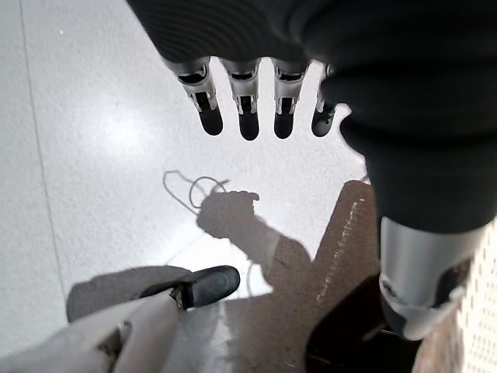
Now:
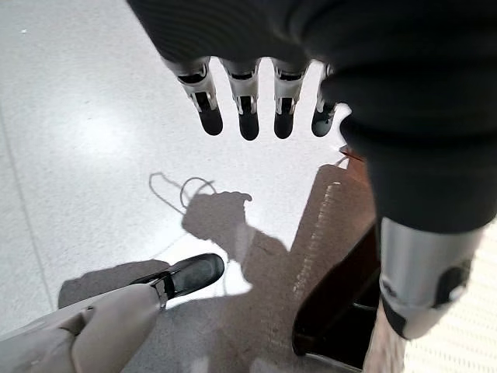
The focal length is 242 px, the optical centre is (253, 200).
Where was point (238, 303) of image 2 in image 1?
[250, 316]
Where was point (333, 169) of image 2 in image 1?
[359, 184]
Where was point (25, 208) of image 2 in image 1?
[49, 205]
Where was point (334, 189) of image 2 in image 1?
[359, 206]
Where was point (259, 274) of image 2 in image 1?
[275, 288]
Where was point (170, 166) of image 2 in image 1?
[192, 172]
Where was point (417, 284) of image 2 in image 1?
on the gripper
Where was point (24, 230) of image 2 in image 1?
[46, 226]
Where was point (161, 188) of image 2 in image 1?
[182, 193]
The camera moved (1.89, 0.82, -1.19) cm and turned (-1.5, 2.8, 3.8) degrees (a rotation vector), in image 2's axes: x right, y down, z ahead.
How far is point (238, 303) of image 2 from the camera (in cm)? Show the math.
In image 1: (250, 316)
Lens distortion: small
Without the rotation = (250, 316) rotated by (1.5, -2.8, -3.8) degrees = (246, 309)
Disparity in x = 246 − 238 = 8 px, too small to triangulate
Estimated depth ≈ 51.7 cm
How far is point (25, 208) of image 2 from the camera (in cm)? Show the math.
In image 1: (49, 205)
Lens distortion: small
Without the rotation = (49, 205) rotated by (1.5, -2.8, -3.8) degrees = (29, 213)
Disparity in y = 213 − 208 = 5 px, too small to triangulate
Estimated depth ≈ 44.5 cm
